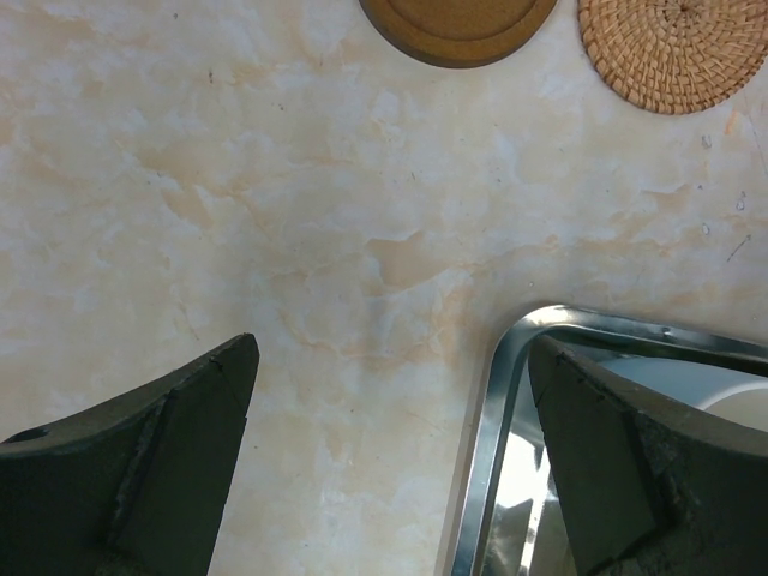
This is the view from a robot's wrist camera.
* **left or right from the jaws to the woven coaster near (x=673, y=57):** right
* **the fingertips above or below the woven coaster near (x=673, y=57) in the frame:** below
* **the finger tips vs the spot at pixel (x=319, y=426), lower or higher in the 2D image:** higher
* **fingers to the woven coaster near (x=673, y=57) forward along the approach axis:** 170 millimetres
